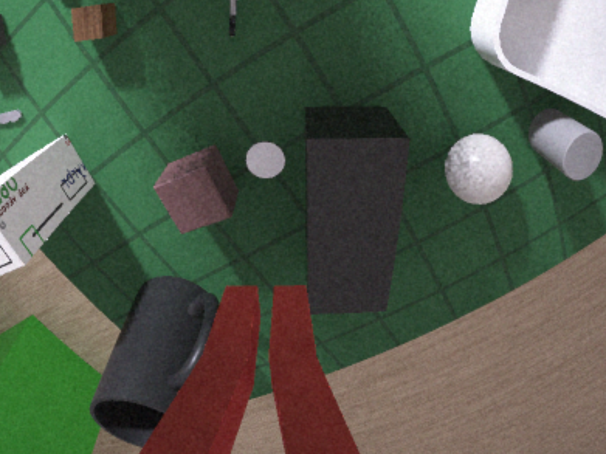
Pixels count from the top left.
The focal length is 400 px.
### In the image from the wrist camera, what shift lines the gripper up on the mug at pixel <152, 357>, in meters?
You point straight at the mug at pixel <152, 357> after moving 0.080 m to the left and 0.118 m down.

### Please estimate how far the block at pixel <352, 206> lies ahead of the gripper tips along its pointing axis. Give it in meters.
Depth-wise, along the approach, the block at pixel <352, 206> lies in front of the fingers by 0.094 m.

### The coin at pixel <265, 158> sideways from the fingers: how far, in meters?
The lateral shift required before the jaws line up with the coin at pixel <265, 158> is 0.011 m to the left.

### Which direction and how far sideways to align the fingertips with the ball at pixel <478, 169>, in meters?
The lateral offset of the ball at pixel <478, 169> from the gripper fingertips is 0.109 m to the right.

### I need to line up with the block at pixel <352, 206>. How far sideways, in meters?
To be in line with the block at pixel <352, 206>, the fingertips should slide 0.036 m to the right.

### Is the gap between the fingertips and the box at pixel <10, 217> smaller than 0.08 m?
No

